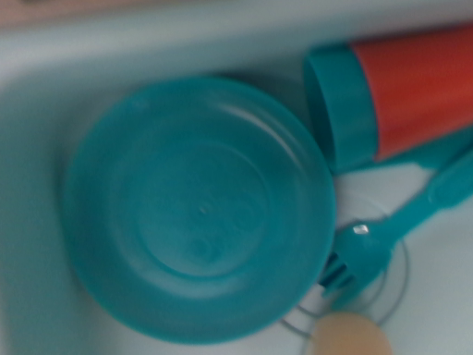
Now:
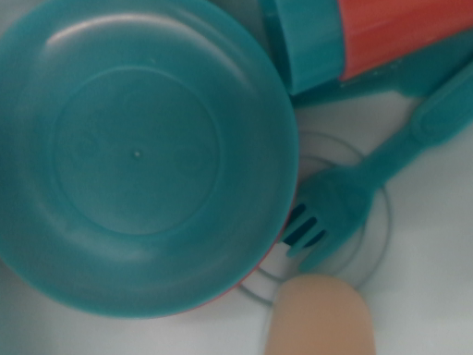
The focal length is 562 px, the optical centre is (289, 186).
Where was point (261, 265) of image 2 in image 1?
[301, 304]
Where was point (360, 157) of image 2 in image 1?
[384, 216]
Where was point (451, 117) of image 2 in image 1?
[460, 188]
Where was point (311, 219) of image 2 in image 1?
[342, 266]
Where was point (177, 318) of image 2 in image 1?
[229, 345]
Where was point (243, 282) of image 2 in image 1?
[286, 317]
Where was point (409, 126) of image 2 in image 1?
[425, 193]
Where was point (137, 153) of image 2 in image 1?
[204, 210]
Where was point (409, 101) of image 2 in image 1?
[426, 173]
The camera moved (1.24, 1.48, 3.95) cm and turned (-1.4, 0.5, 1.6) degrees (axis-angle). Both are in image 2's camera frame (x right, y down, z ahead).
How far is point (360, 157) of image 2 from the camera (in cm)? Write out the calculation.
Match in image 1: (384, 216)
Lens distortion: small
With the camera's turn undone = (384, 216) rotated by (1.4, -0.5, -1.6) degrees = (379, 200)
Parallax in y = 200 − 157 = 43 px
Pixels from centre = 200 − 186 = 14 px
Depth = (focal length × move down − pixels from centre × move ahead) ÷ parallax = (562 × 1.48 − 14 × 3.95) ÷ 43 = (831.76 − 55.3) ÷ 43 = 776.46 ÷ 43 = 18.1 cm
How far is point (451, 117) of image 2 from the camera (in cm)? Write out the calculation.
Match in image 1: (460, 188)
Lens distortion: small
With the camera's turn undone = (460, 188) rotated by (1.4, -0.5, -1.6) degrees = (455, 170)
Parallax in y = 170 − 117 = 53 px
Pixels from centre = 170 − 186 = -16 px
Depth = (focal length × move down − pixels from centre × move ahead) ÷ parallax = (562 × 1.48 − (-16) × 3.95) ÷ 53 = (831.76 − (-63.2)) ÷ 53 = 894.96 ÷ 53 = 16.9 cm
